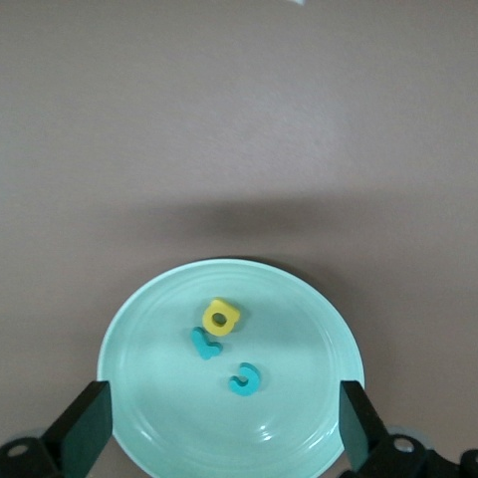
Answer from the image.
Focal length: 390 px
Wrist camera up/down from the gripper's centerline toward the blue plate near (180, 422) = down
TCP lateral offset to the blue plate (inches) = left by 2
approach-axis distance from the jaw tips to the blue plate (inches) = 5
